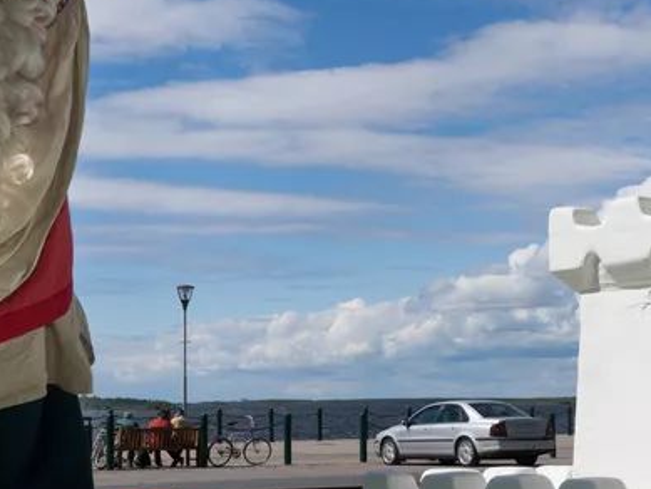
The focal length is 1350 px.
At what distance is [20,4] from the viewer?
4131 mm

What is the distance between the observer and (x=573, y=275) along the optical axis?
4.76 metres

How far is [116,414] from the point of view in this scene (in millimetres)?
27858

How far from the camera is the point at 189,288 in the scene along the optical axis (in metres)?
31.1

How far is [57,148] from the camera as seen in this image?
4222 mm

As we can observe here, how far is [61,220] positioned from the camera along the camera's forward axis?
4.42 metres

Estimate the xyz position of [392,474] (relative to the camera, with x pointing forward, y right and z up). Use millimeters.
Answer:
(4807, 239, -822)

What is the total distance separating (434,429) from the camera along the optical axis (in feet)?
87.9

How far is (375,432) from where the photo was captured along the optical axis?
113ft

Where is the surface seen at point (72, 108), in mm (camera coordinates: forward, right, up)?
(4331, -802, 432)

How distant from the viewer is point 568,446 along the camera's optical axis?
30.7 meters
